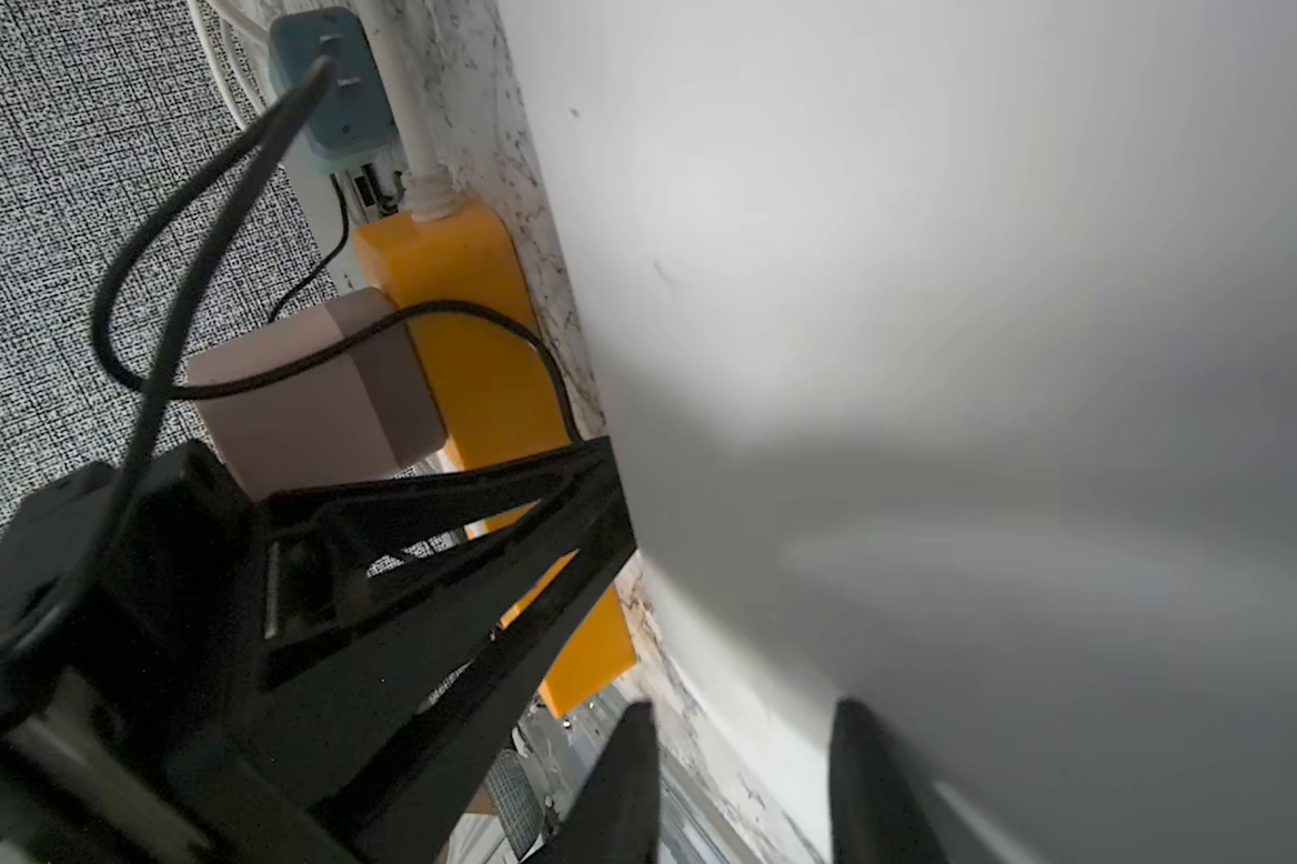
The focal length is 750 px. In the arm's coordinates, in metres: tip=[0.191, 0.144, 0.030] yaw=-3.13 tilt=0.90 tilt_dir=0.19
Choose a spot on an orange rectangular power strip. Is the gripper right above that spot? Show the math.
Orange rectangular power strip: at (454, 255)
Where the gripper would land: (835, 684)
Error right in the picture: about -0.143 m
Error up in the picture: about 0.000 m
Picture right, in the arm's axes = (cos(yaw), sin(yaw)) = (cos(-3.13), sin(-3.13)) = (-1.000, -0.012)
Picture up, in the arm's axes = (-sin(yaw), cos(yaw)) = (0.012, -1.000)
Move = error right * picture right + error up * picture up = -0.143 * (-1.000, -0.012) + 0.000 * (0.012, -1.000) = (0.143, 0.002) m
New position = tip + move = (0.191, 0.144) + (0.143, 0.002) = (0.334, 0.146) m
Length of the move = sqrt(0.143^2 + 0.002^2) = 0.143 m
Lined up (within 0.02 m)? 0.143 >= 0.02, so no
